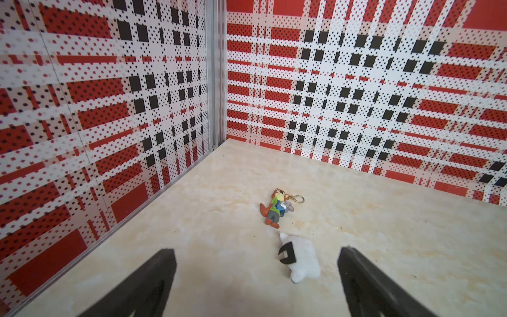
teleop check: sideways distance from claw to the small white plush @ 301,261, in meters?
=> The side offset from the fingertips to the small white plush @ 301,261 works out to 0.056 metres right.
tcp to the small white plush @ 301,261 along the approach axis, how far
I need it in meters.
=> Along the tool axis, the small white plush @ 301,261 sits beyond the tool tip by 0.076 metres.
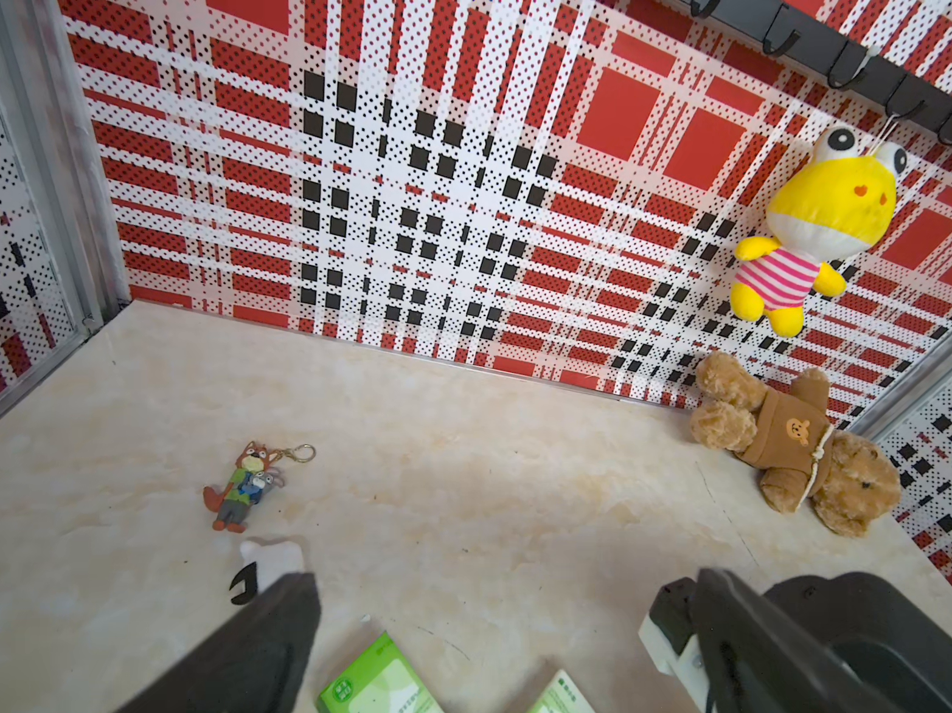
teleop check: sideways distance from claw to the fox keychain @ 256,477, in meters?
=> The side offset from the fingertips to the fox keychain @ 256,477 works out to 0.215 metres left.
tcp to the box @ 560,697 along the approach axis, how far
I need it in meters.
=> Along the tool axis, the box @ 560,697 sits beyond the tool tip by 0.101 metres.
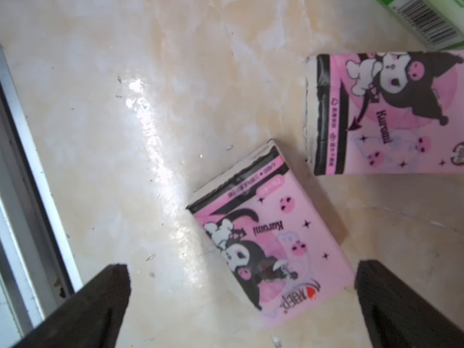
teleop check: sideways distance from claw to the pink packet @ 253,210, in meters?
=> The side offset from the fingertips to the pink packet @ 253,210 works out to 0.007 metres right.
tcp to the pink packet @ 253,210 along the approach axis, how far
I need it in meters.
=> Along the tool axis, the pink packet @ 253,210 sits beyond the tool tip by 0.031 metres.
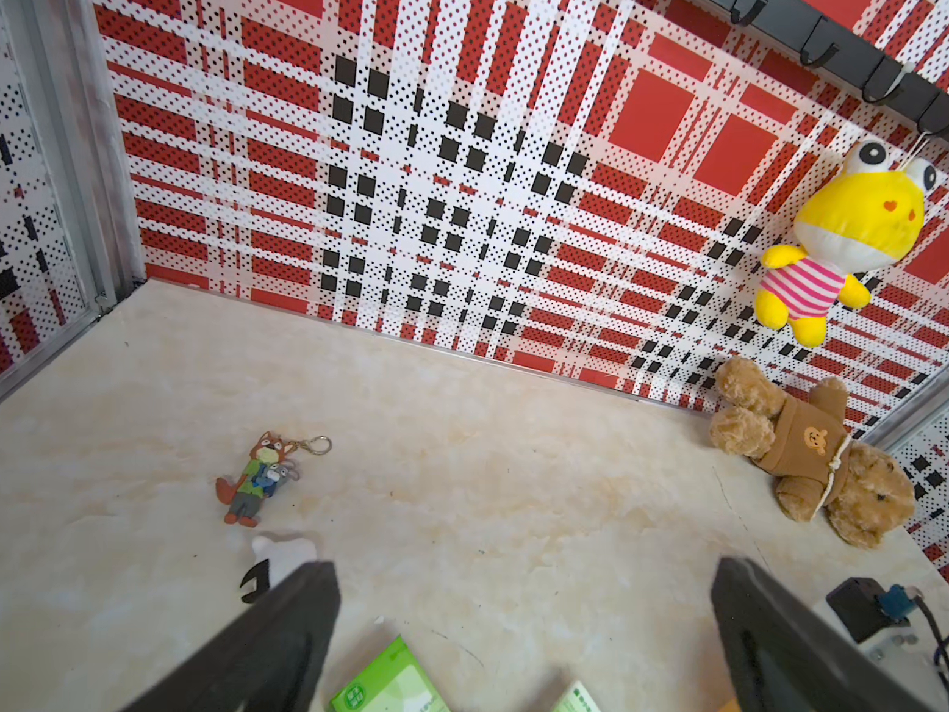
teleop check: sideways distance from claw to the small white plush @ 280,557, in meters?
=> The side offset from the fingertips to the small white plush @ 280,557 works out to 0.177 metres left.
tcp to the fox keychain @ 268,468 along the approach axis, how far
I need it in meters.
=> Along the tool axis, the fox keychain @ 268,468 sits beyond the tool tip by 0.208 metres.
